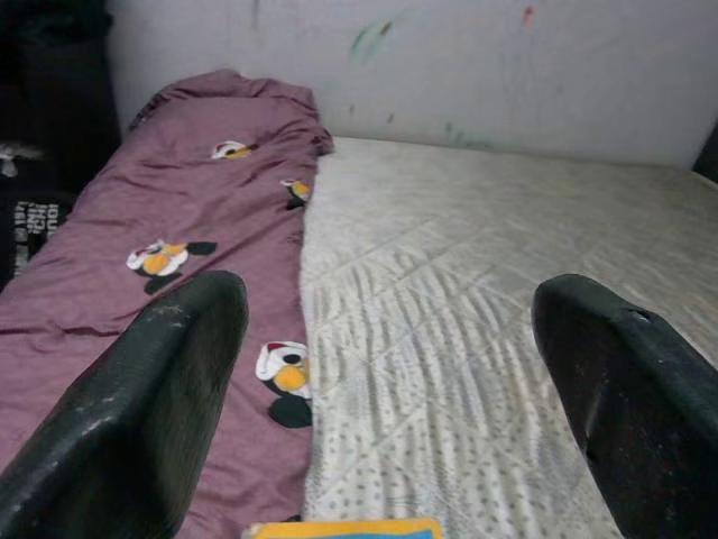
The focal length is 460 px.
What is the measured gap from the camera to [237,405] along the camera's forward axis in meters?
0.500

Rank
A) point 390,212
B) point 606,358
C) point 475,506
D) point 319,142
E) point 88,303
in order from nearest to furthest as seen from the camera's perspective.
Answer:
point 606,358, point 475,506, point 88,303, point 390,212, point 319,142

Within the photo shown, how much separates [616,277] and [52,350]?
0.918 metres

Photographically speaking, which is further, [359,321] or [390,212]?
[390,212]

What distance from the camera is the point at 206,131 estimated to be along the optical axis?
1.072 metres

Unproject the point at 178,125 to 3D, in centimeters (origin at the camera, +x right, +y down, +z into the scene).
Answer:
(-42.5, -33.8, 105.7)

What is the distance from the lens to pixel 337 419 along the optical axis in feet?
1.742

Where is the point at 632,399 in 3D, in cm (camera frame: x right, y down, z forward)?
(4.0, 1.9, 6.8)

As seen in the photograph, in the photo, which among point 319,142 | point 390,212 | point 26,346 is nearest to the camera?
point 26,346

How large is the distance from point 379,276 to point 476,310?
0.550 ft

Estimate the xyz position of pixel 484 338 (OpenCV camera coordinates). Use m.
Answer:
(0.180, 0.100, 0.678)

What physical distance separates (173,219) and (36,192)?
1.452 ft

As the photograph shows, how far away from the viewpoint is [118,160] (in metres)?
0.945

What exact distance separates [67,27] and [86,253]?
0.511 m

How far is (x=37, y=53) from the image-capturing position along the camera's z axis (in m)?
0.868

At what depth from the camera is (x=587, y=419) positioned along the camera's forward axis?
0.081m

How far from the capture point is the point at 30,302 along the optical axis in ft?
1.990

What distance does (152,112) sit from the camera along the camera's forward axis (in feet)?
3.742

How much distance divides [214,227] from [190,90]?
58.5 cm

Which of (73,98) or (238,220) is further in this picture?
(73,98)

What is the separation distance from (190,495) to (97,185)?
3.110ft

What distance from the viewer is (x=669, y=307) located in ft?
2.664

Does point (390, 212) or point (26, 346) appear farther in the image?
point (390, 212)
